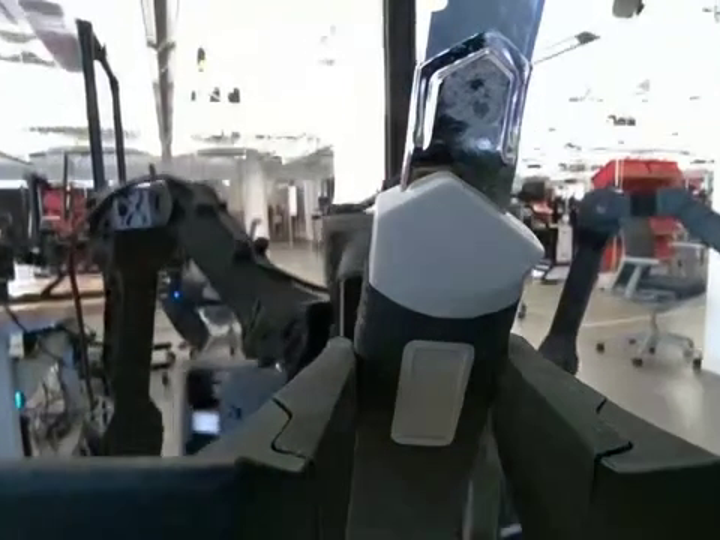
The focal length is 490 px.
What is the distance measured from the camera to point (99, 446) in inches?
21.25

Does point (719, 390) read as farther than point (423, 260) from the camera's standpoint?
Yes

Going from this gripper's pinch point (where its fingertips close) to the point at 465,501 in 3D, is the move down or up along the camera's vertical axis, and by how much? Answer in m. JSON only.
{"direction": "down", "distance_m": 0.031}

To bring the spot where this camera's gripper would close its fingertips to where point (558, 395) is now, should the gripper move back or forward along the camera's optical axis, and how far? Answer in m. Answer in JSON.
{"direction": "back", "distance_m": 0.035}

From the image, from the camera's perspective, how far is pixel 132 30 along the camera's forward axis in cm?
342.4

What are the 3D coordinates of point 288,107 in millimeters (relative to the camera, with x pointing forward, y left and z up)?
(3888, 561, 1291)

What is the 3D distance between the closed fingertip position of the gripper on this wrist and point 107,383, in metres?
0.54

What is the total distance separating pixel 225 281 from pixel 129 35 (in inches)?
147.77

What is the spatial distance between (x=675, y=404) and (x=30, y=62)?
193.92 inches

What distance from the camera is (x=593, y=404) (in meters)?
0.07

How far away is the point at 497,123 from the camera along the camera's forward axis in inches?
3.61

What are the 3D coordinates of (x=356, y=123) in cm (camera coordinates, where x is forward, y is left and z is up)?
(385.5, 2.6, 115.6)

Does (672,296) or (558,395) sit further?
(672,296)

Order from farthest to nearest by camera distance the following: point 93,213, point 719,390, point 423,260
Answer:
point 719,390
point 93,213
point 423,260

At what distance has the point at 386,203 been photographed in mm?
90

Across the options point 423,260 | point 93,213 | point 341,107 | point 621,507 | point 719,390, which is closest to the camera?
point 621,507

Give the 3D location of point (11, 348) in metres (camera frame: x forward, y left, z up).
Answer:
(1.826, 1.281, -0.290)

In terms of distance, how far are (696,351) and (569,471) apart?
3921 mm

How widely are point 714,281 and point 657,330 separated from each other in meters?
0.60

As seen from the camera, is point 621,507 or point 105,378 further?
point 105,378

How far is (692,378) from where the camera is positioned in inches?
116.08

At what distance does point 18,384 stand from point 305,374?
2261 millimetres

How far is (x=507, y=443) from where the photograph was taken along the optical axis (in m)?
0.09

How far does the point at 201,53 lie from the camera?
12.576 feet

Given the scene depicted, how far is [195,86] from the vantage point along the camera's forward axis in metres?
3.87

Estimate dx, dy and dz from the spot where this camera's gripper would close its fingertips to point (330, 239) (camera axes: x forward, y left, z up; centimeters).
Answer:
(22.2, 3.4, 4.1)

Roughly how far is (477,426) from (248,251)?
1.111 feet
